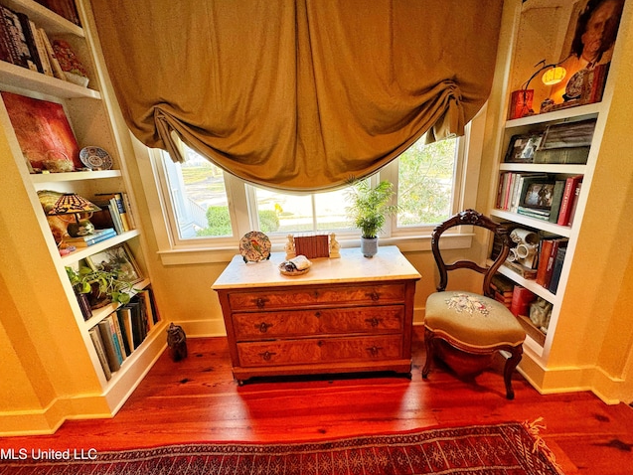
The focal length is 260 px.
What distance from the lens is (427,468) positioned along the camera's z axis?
1.13m

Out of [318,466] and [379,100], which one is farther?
[379,100]

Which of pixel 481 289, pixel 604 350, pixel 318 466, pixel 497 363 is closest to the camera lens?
pixel 318 466

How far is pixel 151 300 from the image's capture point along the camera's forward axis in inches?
74.3

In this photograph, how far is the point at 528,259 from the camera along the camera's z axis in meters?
1.58

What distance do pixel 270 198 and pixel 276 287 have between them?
2.30ft

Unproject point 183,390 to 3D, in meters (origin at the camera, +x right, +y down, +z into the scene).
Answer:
(-0.83, 0.96, 1.62)

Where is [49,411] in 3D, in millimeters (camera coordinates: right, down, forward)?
(-1409, 920, 1362)

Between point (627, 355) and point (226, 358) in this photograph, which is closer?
point (627, 355)

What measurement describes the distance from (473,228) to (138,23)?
2.44m

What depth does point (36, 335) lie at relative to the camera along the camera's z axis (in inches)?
51.0

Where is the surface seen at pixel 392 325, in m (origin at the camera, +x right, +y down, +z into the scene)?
(0.44, 0.52, 1.51)

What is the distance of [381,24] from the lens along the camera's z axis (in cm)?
142

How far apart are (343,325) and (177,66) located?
5.82 ft

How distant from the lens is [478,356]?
4.62 ft

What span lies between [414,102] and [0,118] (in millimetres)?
1909

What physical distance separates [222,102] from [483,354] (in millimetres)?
2010

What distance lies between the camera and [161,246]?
186 centimetres

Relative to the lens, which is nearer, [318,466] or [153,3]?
[318,466]

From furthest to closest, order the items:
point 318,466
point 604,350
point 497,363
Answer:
point 497,363, point 604,350, point 318,466

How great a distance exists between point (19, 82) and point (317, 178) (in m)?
1.49

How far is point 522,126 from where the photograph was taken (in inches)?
63.4

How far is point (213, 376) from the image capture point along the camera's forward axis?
171 cm
